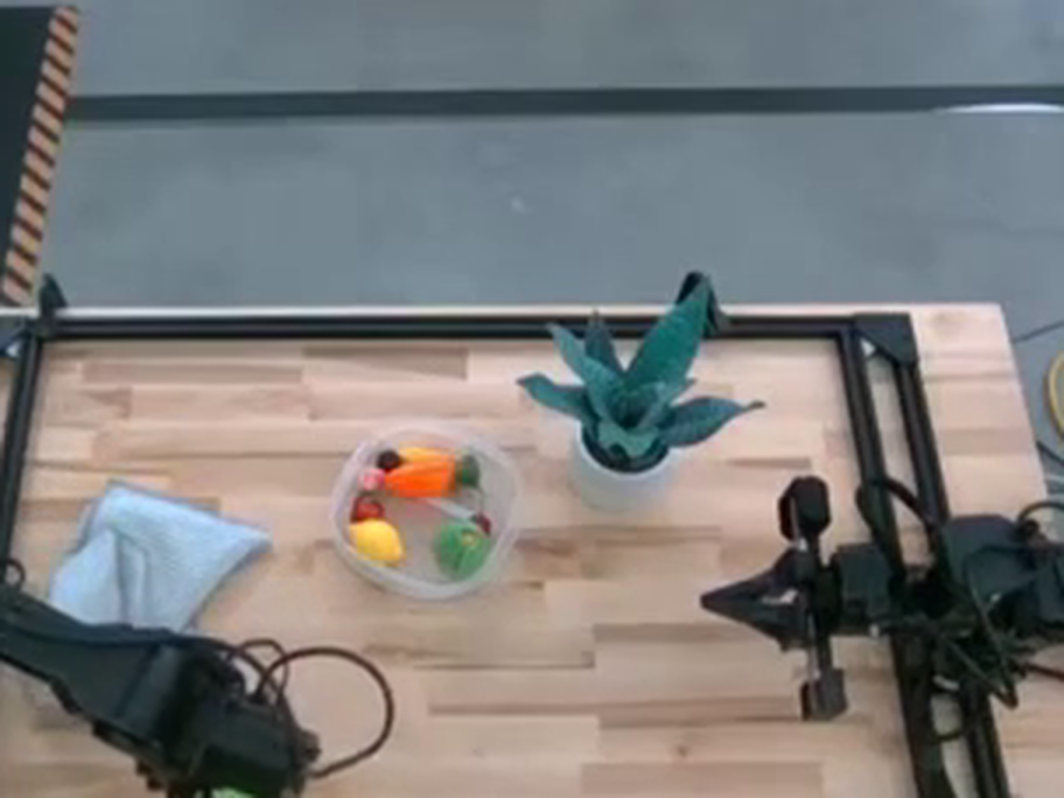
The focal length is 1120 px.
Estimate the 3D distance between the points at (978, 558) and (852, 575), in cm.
8.2
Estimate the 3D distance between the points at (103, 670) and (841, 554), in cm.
51.4
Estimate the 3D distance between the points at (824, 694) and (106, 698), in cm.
50.3
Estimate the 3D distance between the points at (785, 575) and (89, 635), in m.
0.510
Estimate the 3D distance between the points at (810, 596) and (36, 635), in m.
0.567
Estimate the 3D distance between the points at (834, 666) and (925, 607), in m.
0.087
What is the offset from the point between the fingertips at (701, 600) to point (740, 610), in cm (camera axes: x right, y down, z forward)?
2.6, 0.7, -1.5
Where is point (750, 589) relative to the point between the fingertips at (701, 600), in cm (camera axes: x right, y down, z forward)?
3.5, -0.9, -1.2
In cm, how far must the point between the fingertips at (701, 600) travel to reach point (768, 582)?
5.2
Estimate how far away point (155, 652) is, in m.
0.697
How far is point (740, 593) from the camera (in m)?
0.864
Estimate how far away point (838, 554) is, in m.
0.799
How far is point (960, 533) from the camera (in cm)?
77.3
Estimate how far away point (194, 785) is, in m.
0.821
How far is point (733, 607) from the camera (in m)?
0.857
